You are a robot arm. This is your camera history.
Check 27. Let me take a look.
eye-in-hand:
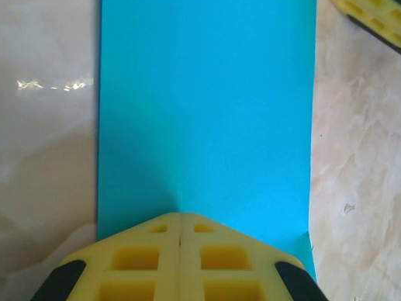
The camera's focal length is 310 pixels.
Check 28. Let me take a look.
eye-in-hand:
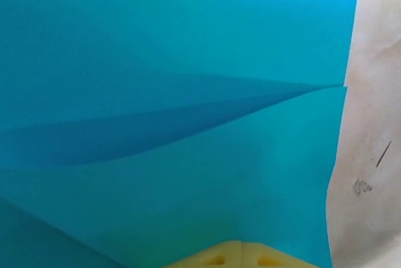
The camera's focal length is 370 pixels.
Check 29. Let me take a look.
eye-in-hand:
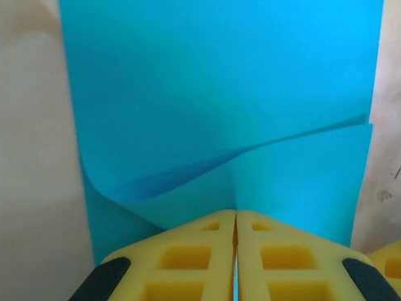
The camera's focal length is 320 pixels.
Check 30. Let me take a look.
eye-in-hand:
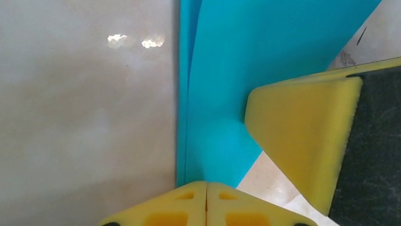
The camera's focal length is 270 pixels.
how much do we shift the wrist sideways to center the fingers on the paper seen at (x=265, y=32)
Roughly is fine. 20 mm right
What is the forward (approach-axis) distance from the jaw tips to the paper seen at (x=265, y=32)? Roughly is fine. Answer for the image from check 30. 26 mm
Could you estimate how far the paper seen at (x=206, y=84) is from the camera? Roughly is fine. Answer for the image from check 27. 94 mm
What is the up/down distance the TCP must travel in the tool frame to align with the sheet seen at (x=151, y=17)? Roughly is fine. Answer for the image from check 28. 61 mm up
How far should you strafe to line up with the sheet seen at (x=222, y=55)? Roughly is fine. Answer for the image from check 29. 3 mm left
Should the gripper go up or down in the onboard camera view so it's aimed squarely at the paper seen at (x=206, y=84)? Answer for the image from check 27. up
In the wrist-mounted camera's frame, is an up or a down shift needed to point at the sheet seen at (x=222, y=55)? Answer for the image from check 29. up
